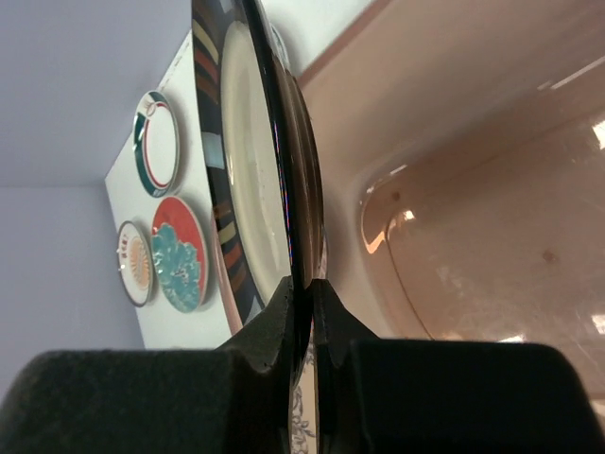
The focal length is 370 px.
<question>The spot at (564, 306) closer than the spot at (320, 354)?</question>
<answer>no</answer>
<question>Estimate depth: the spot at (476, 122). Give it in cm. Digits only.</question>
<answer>29.9</answer>
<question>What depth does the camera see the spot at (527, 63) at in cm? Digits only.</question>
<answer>27.1</answer>
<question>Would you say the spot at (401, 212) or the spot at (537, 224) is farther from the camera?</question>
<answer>spot at (401, 212)</answer>
